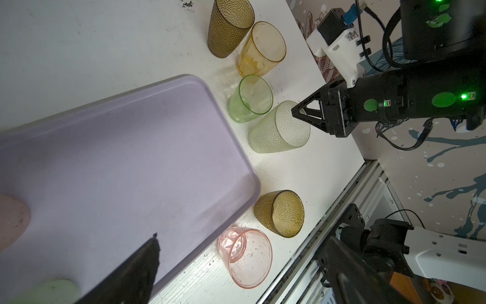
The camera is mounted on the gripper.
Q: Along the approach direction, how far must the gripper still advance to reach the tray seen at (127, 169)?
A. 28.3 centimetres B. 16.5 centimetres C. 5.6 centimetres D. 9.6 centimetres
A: B
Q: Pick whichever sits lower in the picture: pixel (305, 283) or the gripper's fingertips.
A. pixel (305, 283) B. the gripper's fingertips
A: A
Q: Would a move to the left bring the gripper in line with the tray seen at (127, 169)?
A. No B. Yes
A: B
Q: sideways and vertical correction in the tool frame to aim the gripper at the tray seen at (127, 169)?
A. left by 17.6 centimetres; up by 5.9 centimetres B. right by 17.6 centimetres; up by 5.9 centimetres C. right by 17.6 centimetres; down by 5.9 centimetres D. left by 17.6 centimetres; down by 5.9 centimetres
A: D
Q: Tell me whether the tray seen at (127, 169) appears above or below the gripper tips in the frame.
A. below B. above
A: B
